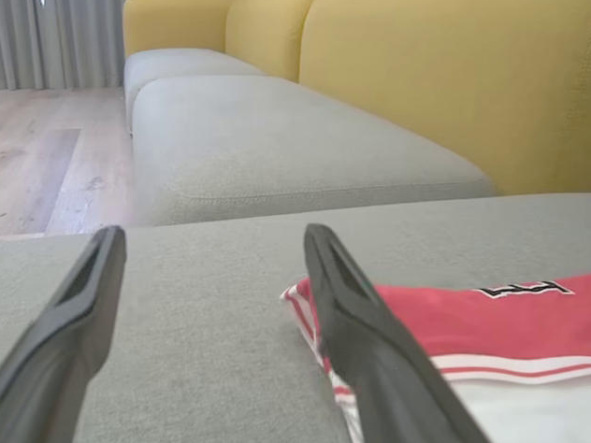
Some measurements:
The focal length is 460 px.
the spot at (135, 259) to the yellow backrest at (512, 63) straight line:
27.8 in
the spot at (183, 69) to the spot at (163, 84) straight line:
14.4 in
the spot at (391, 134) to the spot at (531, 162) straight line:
9.1 in
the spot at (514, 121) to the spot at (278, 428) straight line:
28.3 in
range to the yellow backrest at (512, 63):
31.2 in
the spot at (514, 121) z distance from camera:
31.2 in
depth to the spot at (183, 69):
66.3 in
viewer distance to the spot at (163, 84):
53.3 in
